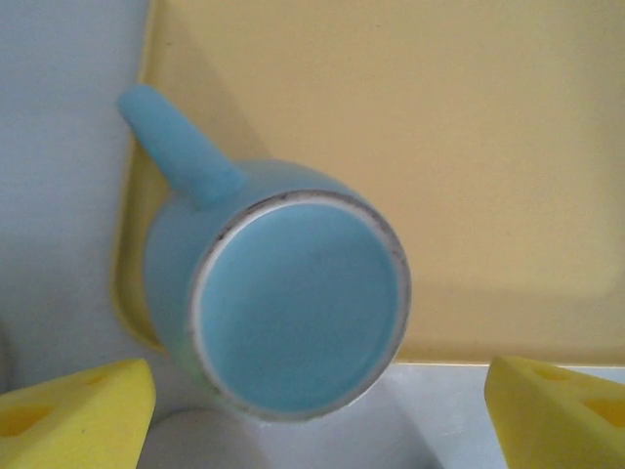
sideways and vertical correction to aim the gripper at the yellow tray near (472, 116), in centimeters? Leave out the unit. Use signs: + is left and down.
-9.2, -3.6
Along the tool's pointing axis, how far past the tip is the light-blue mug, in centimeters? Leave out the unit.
0.6
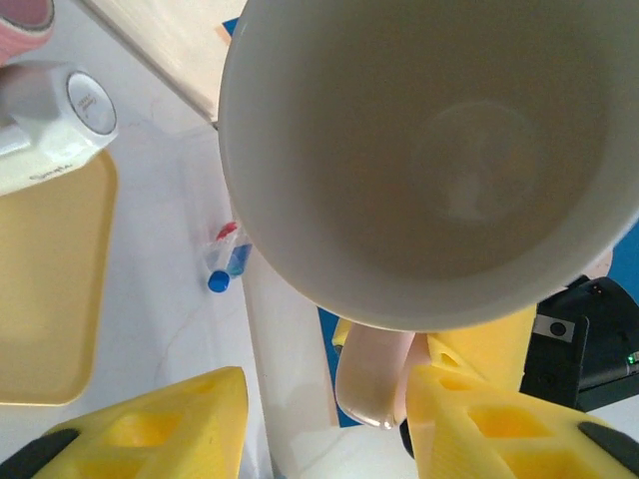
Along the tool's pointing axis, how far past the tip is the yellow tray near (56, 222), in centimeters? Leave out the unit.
26.2
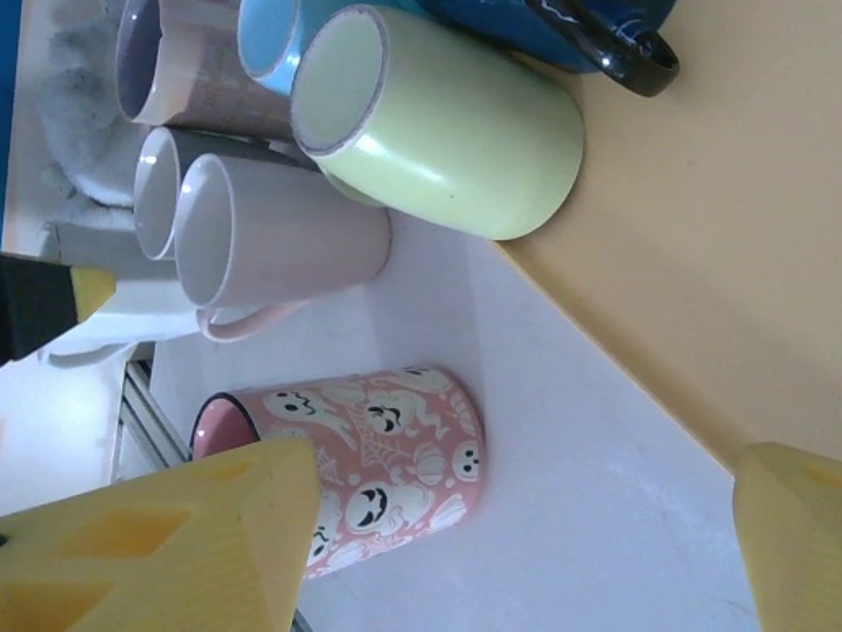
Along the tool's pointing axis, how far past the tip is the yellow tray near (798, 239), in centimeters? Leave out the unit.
13.1
